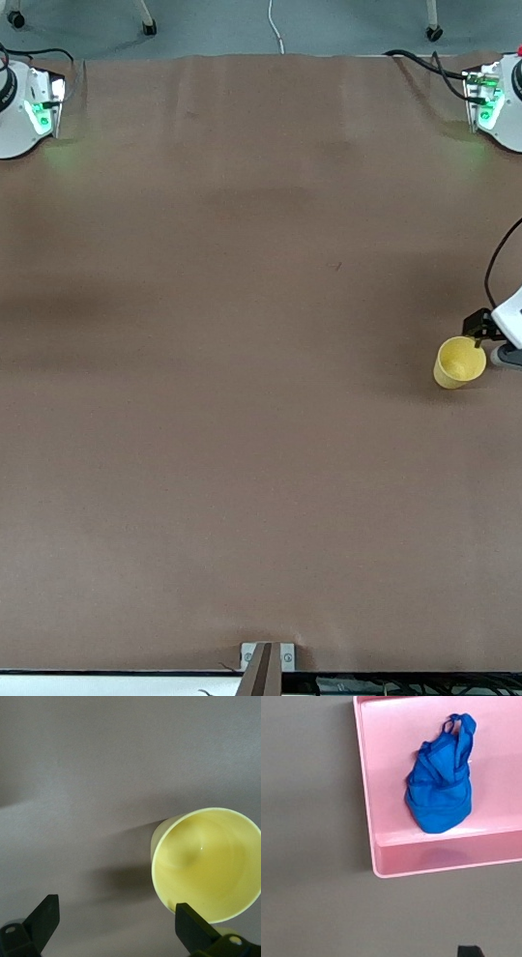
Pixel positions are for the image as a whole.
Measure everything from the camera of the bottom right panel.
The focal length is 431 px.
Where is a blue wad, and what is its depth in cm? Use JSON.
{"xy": [442, 784], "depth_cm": 59.2}
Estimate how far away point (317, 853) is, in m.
0.642
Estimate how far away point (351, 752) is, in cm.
61.4
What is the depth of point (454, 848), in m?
0.608
